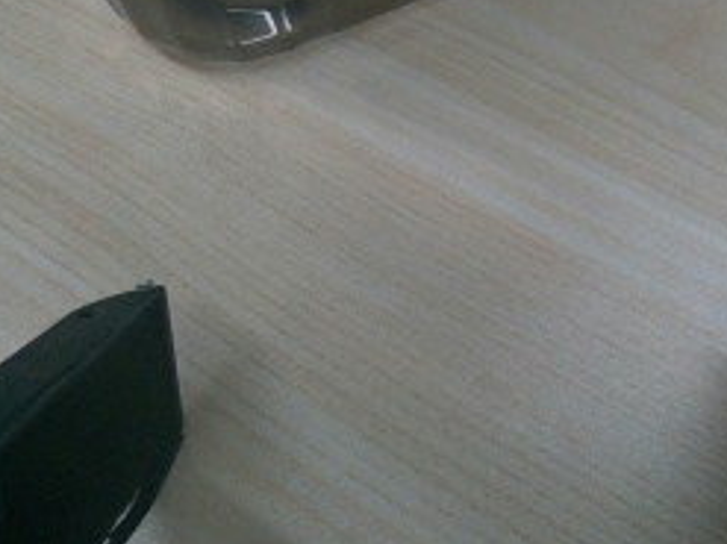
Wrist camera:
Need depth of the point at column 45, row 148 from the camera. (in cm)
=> 12.6
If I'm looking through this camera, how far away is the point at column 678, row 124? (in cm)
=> 11.7
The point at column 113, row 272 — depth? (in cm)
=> 11.3
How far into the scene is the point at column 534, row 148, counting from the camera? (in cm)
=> 11.7
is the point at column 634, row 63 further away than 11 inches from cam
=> nope
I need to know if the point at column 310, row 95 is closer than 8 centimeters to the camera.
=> nope
